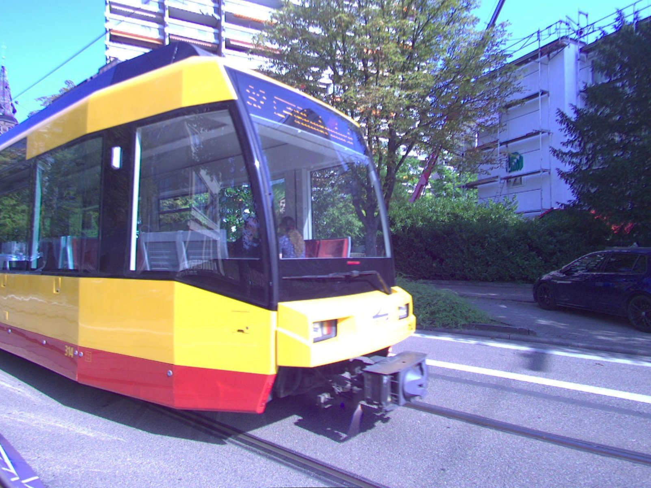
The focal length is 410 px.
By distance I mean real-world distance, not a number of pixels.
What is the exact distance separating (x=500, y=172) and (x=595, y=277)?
17.3m

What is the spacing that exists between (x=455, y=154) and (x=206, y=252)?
8.17ft

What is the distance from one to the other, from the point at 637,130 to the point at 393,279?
11620 millimetres

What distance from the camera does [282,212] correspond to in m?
2.47

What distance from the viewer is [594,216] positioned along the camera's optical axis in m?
11.8

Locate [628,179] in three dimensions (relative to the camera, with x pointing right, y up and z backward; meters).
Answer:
(8.26, 1.70, -11.21)

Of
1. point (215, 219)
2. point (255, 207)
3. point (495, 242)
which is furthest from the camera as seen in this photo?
point (495, 242)

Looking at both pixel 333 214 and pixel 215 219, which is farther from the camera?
pixel 333 214

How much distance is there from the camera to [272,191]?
2455 millimetres

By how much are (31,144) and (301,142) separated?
13.3 ft

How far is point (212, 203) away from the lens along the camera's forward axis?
2866 mm

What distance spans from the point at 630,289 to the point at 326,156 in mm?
6472

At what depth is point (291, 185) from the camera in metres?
2.45

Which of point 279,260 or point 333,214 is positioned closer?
point 279,260

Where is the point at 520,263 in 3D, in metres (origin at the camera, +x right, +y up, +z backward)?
(6.48, -0.64, -13.64)

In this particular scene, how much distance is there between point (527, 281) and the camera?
13.8 m

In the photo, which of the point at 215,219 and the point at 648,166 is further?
the point at 648,166

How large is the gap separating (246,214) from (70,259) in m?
2.32

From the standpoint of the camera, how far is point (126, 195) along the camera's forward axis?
7.69m

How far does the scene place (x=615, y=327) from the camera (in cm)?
773

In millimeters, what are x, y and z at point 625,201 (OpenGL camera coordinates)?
(8282, 1152, -11359)

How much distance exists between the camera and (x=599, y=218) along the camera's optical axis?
1196 centimetres

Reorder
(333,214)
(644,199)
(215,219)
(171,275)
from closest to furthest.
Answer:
(215,219) < (171,275) < (333,214) < (644,199)
